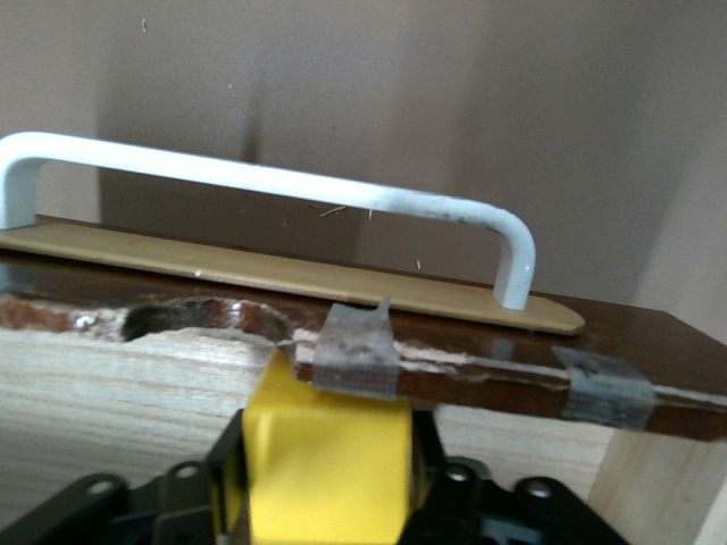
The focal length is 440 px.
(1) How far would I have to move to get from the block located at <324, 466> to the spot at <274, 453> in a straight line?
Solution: 15 millimetres.
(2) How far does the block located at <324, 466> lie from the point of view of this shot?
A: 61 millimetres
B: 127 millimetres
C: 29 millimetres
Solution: B
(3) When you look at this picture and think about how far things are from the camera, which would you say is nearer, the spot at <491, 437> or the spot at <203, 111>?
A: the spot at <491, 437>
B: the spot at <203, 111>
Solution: A
